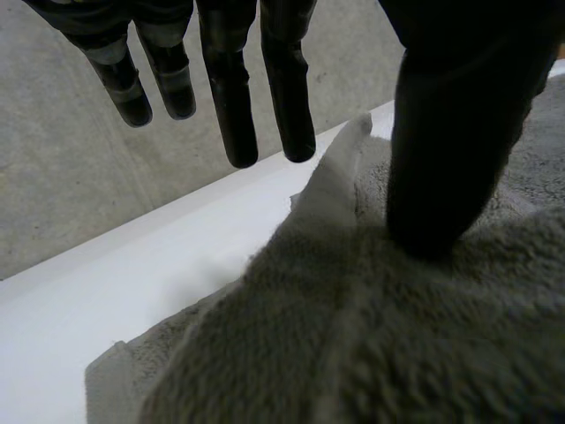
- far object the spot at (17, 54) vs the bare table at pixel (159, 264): spot at (17, 54)
